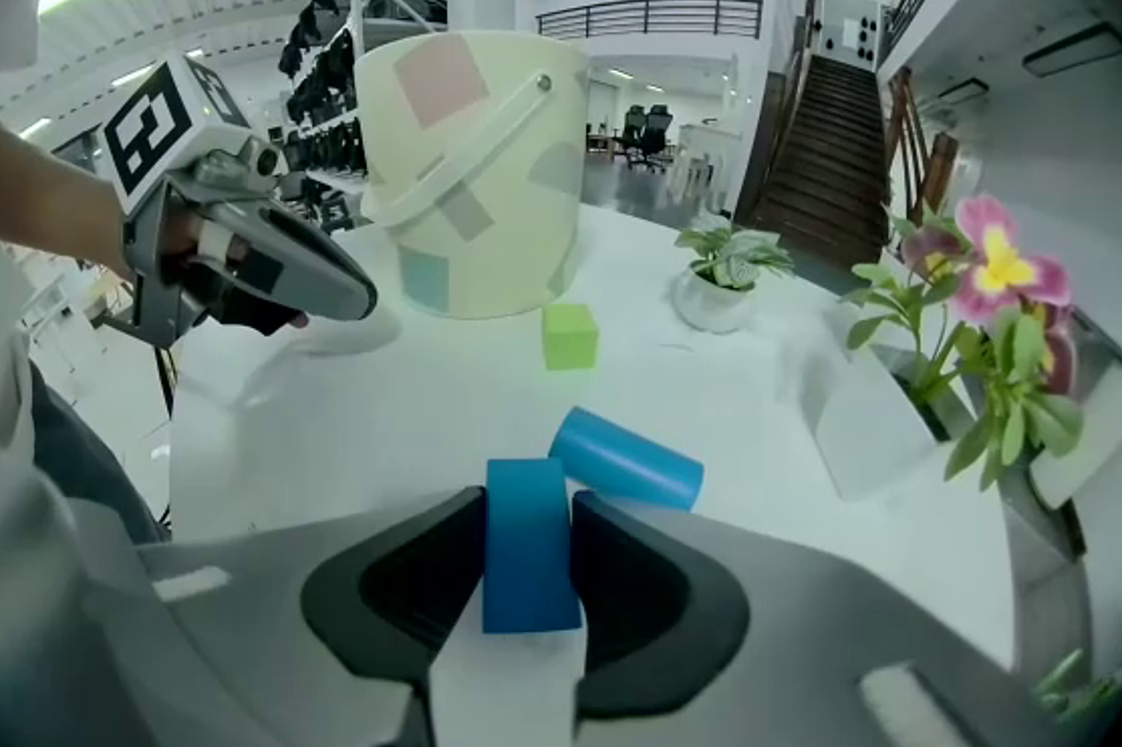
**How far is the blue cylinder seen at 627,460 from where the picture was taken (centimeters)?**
11.3

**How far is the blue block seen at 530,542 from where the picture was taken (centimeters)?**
9.7

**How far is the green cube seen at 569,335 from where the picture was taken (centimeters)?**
17.1

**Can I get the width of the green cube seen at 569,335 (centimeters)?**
3.0

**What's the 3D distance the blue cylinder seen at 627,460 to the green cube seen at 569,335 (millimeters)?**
79

